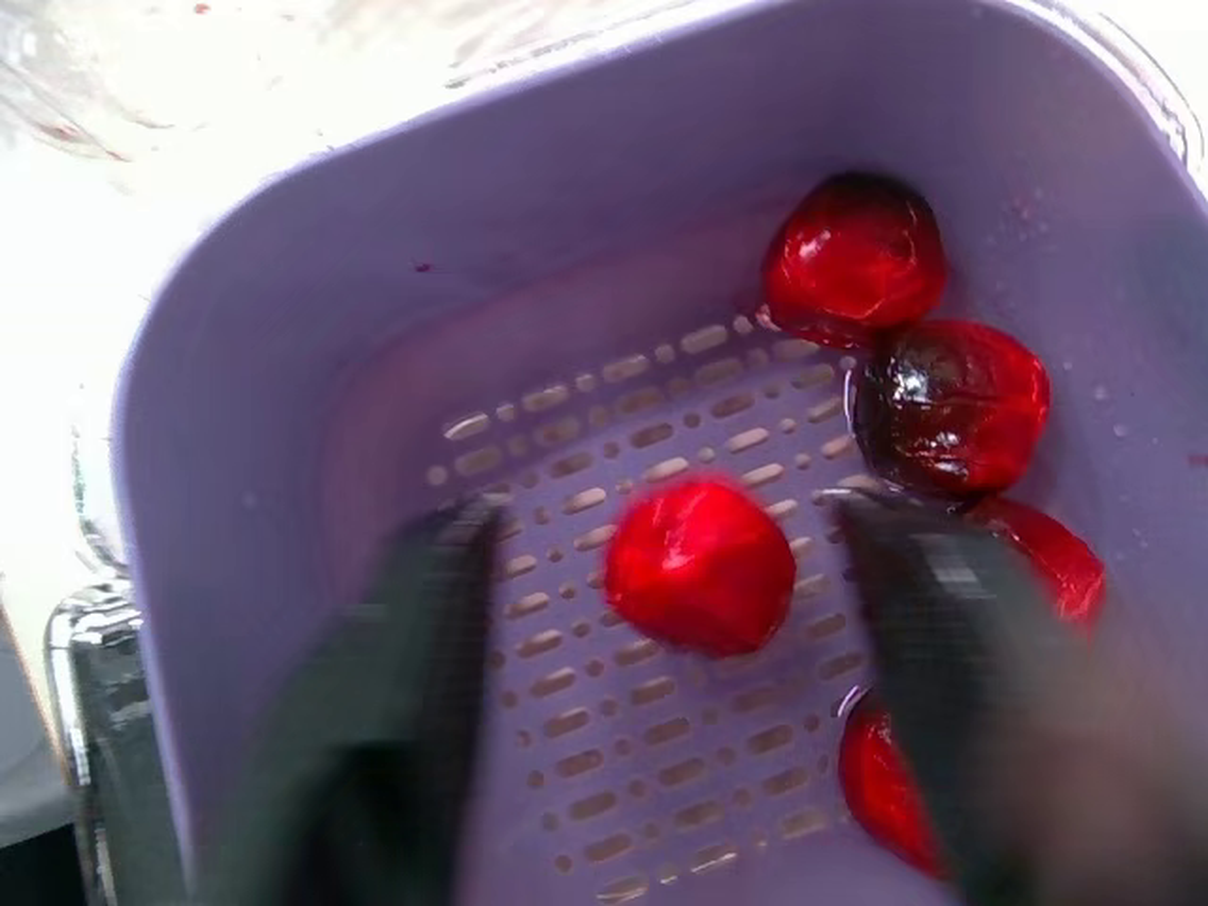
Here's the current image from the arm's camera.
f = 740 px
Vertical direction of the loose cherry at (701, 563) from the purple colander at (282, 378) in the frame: down
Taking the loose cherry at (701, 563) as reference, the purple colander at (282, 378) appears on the left side in the photo.
